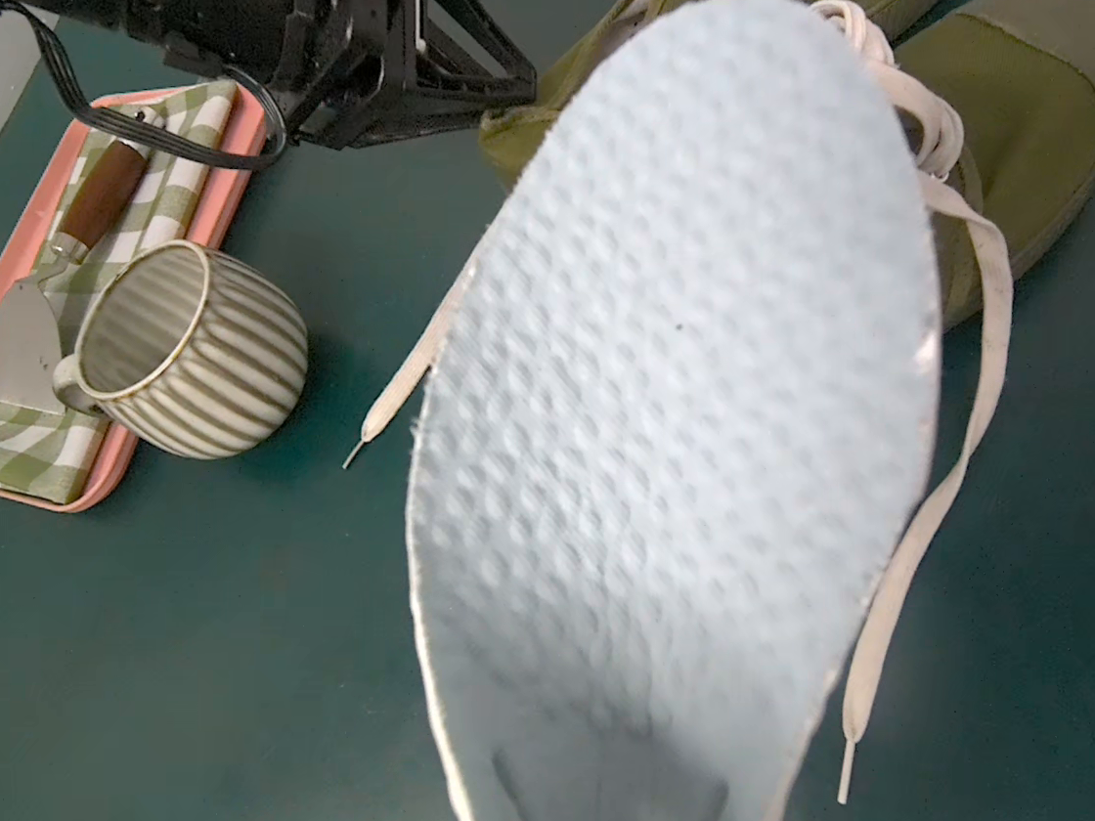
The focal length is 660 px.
To fit around the striped cup at pixel (185, 361), the fingers should spread 117 millimeters.
The camera's distance to the striped cup at pixel (185, 361) comes out to 321 millimeters.
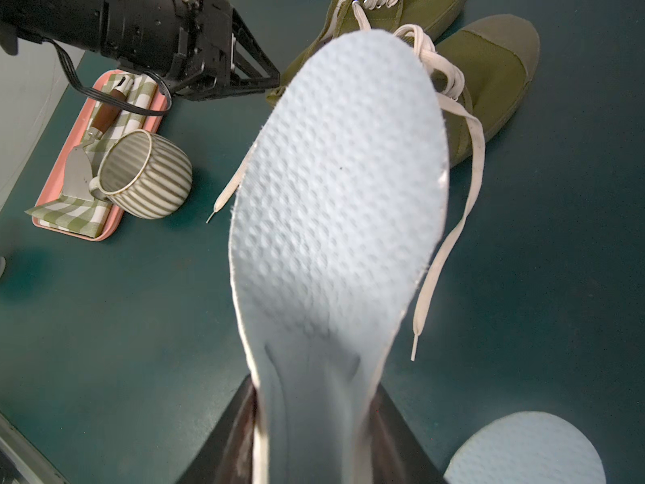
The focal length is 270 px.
The camera's distance to the striped cup at pixel (142, 180) comes out to 324 millimeters.
